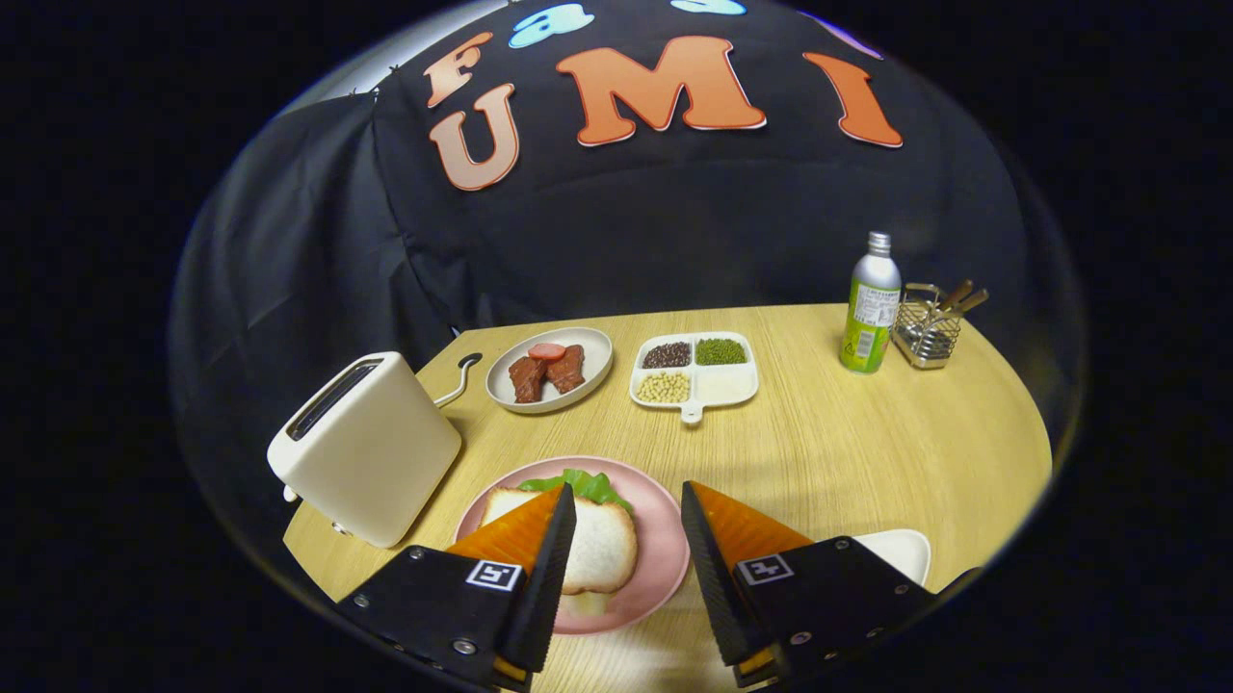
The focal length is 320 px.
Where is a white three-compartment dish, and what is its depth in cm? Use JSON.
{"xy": [725, 381], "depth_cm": 36.2}
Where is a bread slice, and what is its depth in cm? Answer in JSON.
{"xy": [605, 540], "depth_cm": 19.5}
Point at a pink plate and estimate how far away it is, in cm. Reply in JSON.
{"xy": [669, 545], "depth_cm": 19.7}
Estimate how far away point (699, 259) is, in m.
0.582
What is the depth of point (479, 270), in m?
0.815
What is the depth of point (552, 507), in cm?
11.8
